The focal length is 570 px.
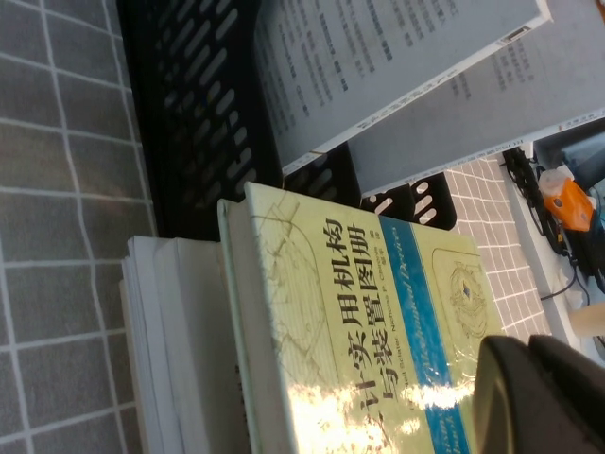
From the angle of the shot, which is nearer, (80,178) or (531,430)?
(531,430)

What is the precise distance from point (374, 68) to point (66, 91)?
199mm

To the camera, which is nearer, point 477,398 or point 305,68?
point 477,398

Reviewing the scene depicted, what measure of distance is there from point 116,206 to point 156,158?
0.048 meters

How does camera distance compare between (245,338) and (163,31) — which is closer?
(245,338)

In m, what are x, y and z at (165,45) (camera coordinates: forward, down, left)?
(0.386, -0.127, 0.089)

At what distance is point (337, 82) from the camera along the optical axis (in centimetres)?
29.8

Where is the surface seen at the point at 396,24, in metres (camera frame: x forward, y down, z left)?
(0.276, -0.101, -0.047)

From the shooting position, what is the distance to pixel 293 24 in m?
0.320

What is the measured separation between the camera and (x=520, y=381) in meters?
0.091

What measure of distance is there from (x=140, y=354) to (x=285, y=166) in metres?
0.127

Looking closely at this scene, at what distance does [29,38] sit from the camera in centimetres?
35.3

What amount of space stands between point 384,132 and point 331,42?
0.101m

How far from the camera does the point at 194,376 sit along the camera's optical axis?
0.278 metres

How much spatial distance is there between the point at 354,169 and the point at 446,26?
0.141m

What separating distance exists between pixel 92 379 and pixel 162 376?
49 mm

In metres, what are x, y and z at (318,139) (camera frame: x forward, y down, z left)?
(0.310, -0.052, -0.010)

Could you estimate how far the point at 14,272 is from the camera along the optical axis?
0.295 metres

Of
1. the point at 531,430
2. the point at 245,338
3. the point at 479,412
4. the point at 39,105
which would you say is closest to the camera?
the point at 531,430

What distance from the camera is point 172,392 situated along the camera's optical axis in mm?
282

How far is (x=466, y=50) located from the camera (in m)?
0.249

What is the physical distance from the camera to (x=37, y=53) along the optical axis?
354mm

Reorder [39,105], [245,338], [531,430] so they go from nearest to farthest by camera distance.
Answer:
[531,430] → [245,338] → [39,105]
